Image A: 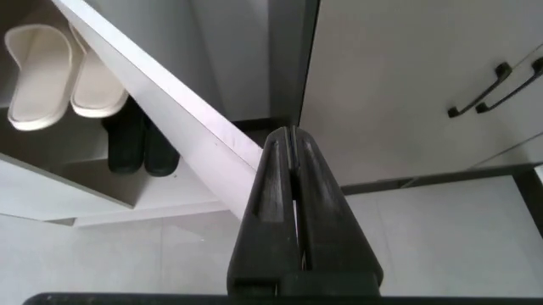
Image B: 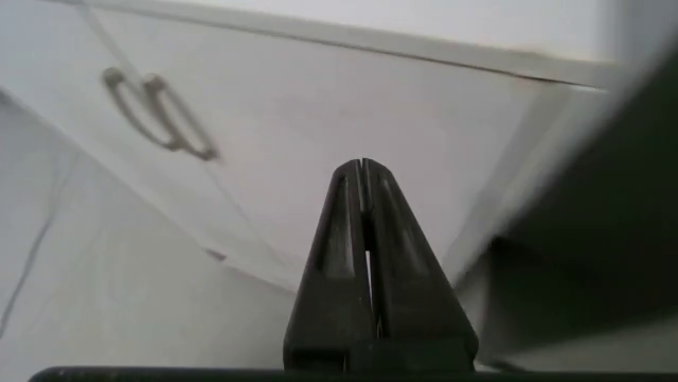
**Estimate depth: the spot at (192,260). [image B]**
Somewhere near 96.1 cm.

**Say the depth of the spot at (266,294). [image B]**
88.2 cm from the camera.

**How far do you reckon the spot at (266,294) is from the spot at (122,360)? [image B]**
About 39.0 cm.

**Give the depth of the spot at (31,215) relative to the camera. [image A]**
Depth: 75.6 cm.

